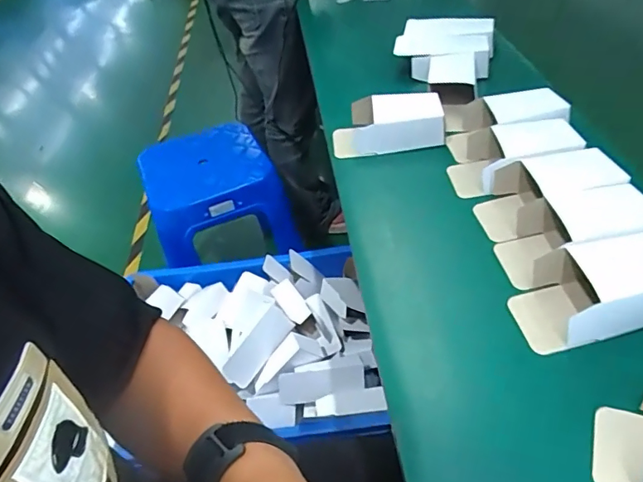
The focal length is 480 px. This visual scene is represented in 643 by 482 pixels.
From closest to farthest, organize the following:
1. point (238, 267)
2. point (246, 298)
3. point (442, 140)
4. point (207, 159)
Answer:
point (442, 140), point (246, 298), point (238, 267), point (207, 159)

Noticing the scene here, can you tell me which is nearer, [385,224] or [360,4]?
[385,224]

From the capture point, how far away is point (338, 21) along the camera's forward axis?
956 mm

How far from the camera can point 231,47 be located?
4.401ft

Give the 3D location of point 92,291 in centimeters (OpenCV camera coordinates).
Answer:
(-15.1, 3.4, 32.8)

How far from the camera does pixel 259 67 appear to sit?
1.260 meters

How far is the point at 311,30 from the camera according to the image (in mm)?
1027

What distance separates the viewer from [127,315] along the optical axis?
357 mm

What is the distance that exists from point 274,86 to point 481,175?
0.871m

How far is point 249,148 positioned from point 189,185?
206mm

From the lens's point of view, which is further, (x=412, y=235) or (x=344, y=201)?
(x=344, y=201)

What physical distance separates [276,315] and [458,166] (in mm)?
455

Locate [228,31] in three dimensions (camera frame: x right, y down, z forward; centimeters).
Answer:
(-23.8, -54.0, 126.5)

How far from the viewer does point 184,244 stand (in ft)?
3.676

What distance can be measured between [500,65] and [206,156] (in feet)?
2.337

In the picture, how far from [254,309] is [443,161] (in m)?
0.462

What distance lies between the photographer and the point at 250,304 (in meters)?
0.897

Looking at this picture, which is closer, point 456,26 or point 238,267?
point 456,26

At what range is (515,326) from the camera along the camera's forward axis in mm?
406

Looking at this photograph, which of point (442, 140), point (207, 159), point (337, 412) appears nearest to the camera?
point (442, 140)

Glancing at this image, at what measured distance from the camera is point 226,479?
0.847ft

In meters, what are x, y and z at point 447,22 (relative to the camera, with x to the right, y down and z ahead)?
(0.215, -0.371, 0.802)

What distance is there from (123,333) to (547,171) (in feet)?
1.492
